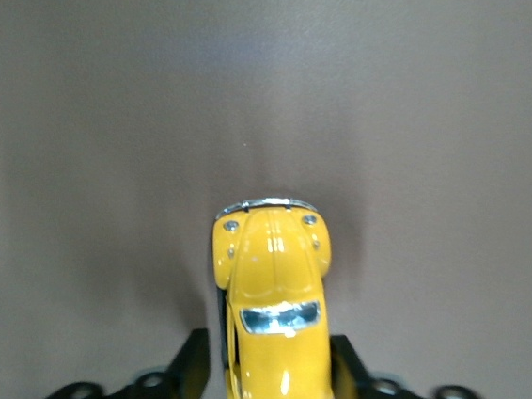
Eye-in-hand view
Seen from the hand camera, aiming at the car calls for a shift up.
